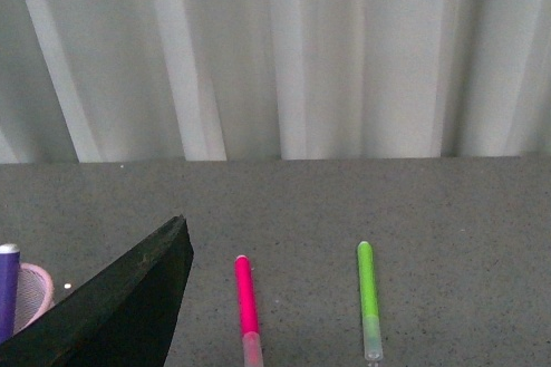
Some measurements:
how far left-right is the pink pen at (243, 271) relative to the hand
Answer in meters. 0.095 meters to the left.
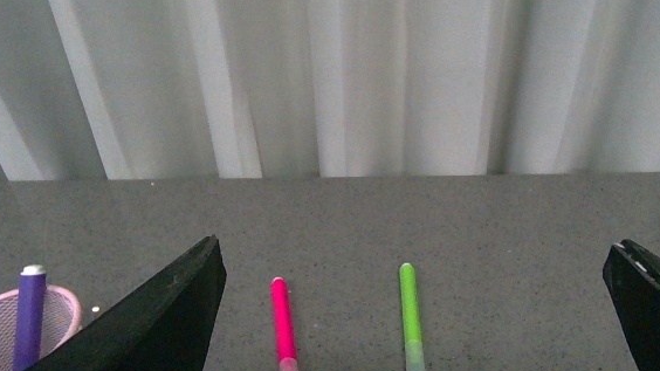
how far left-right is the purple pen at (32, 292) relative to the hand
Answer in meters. 0.217 meters to the left.
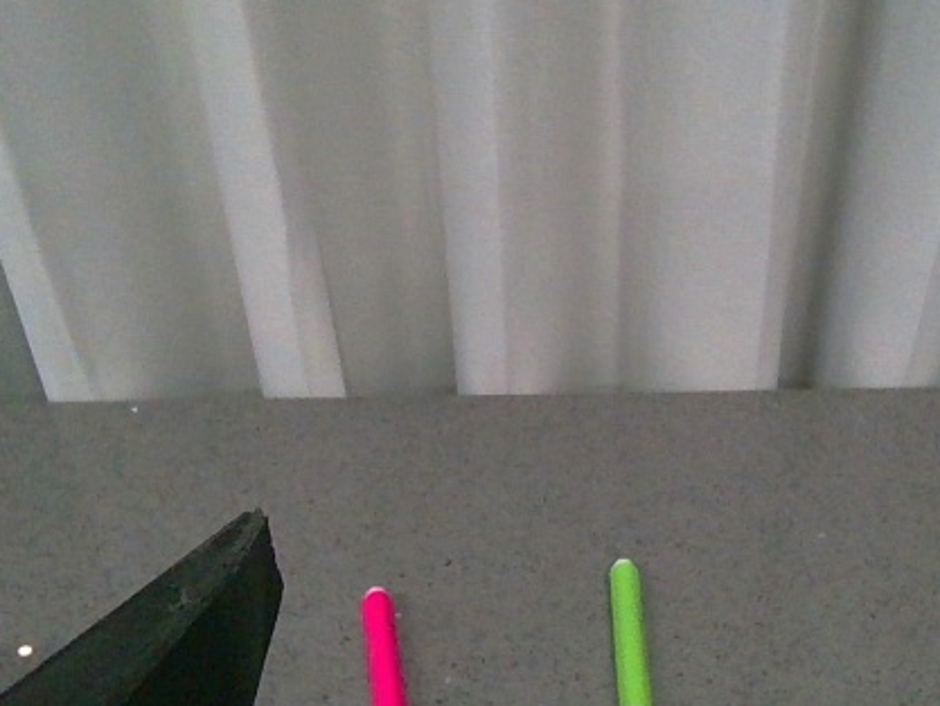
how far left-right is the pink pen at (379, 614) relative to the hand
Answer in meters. 0.099 meters to the left.
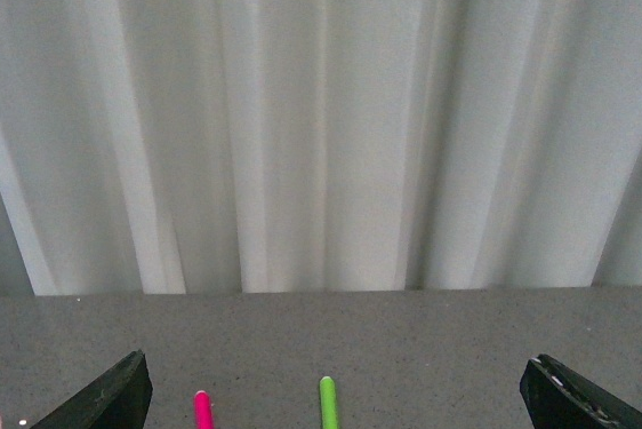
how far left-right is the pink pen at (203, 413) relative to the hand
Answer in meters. 0.094 meters to the left.
